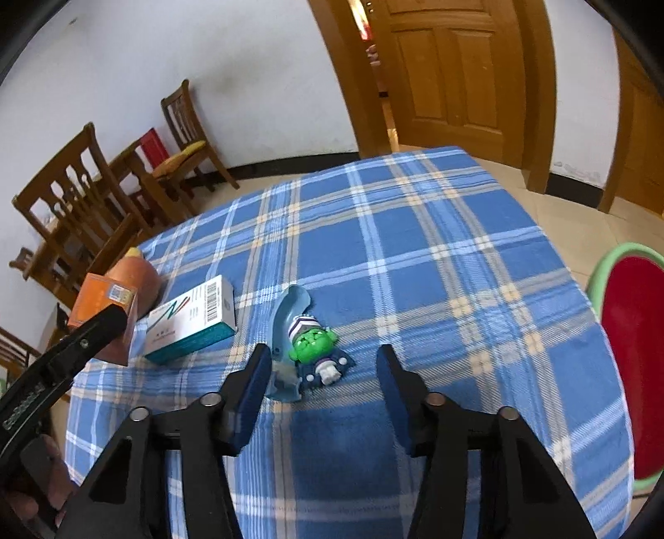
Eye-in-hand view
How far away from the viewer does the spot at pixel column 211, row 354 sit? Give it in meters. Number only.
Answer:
0.172
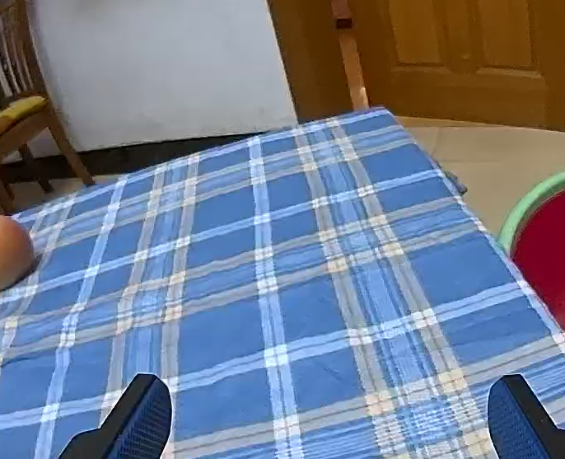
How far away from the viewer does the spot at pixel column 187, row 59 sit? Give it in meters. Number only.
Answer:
1.618
